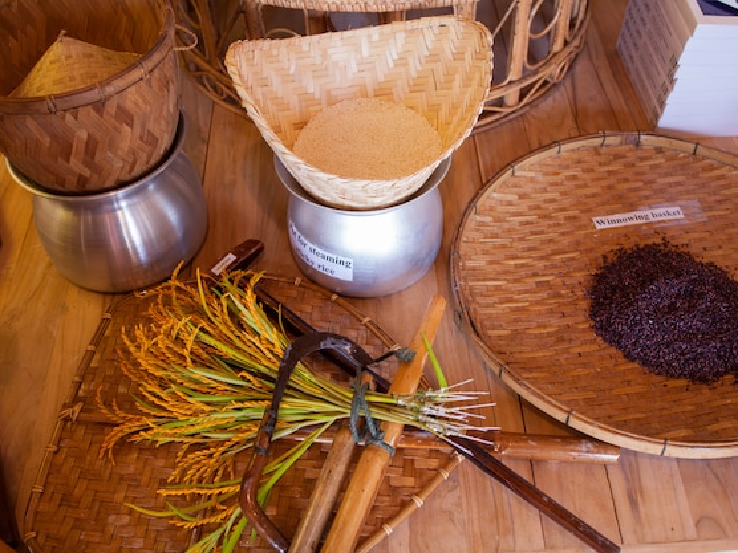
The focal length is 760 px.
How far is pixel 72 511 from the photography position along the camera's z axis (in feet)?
3.21

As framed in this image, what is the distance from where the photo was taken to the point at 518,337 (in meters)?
1.15

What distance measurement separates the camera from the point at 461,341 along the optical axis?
3.98ft

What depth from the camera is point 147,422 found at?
951mm

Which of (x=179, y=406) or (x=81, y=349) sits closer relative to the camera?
(x=179, y=406)

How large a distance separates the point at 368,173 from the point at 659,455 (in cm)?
57

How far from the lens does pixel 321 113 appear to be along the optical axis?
1.17 metres

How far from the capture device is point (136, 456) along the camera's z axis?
1.02 meters

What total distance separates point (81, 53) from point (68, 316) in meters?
0.42

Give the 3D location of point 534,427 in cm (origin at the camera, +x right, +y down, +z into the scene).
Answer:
(24, 22, 111)

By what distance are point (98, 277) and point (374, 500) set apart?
57 centimetres

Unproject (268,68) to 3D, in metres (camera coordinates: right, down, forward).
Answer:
(-0.15, -0.32, 1.16)

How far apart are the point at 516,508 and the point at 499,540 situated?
0.17 ft

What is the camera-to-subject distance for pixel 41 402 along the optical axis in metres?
1.16

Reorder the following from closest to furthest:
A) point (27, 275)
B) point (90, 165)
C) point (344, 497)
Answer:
point (344, 497)
point (90, 165)
point (27, 275)

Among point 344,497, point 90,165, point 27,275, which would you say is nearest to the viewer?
point 344,497

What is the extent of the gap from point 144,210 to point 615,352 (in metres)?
0.73

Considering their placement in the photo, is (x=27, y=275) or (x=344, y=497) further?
(x=27, y=275)

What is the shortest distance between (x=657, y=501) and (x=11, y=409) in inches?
37.2

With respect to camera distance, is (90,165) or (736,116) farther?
(736,116)

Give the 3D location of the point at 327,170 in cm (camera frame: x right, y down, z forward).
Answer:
(-6, -15, 111)

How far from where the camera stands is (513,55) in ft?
4.53

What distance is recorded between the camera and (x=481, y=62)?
1.13 m
